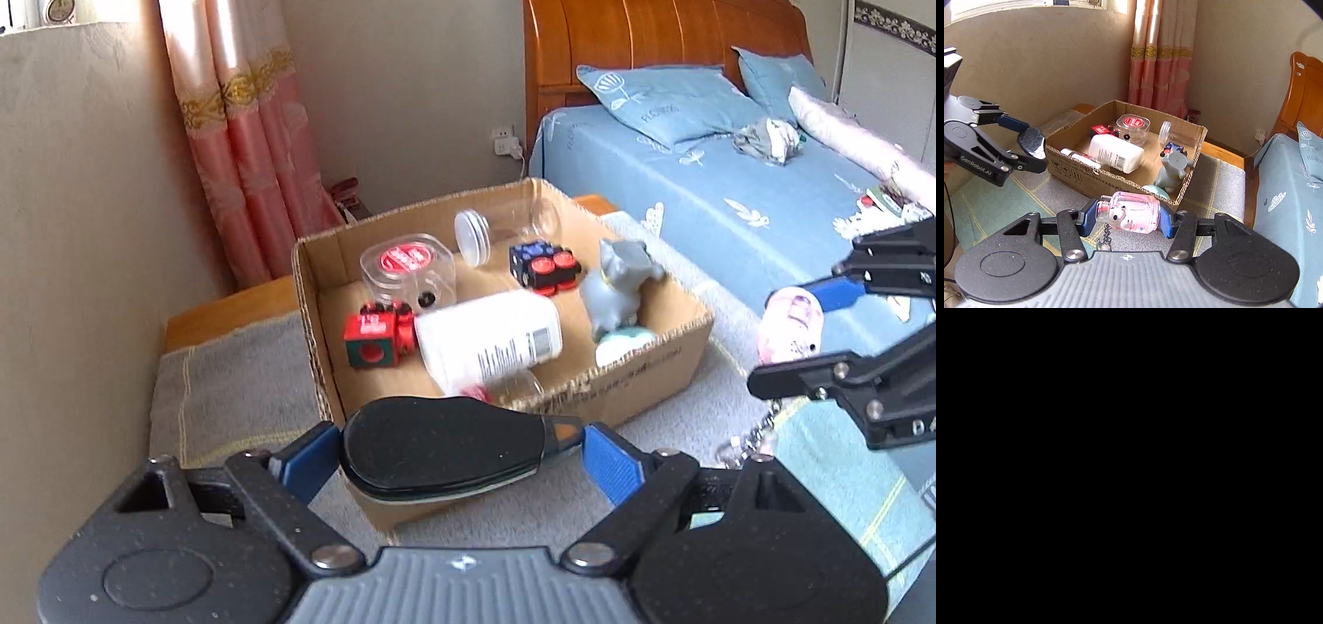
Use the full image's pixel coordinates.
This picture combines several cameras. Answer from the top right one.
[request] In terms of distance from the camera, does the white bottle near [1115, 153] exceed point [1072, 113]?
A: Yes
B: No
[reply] B
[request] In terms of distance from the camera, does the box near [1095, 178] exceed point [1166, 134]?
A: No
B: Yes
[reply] A
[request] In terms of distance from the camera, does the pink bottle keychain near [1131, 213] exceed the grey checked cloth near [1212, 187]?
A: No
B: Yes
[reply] A
